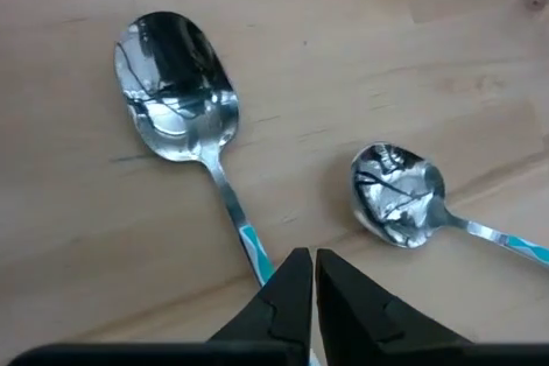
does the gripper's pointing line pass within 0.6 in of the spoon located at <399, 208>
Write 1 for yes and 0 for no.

0

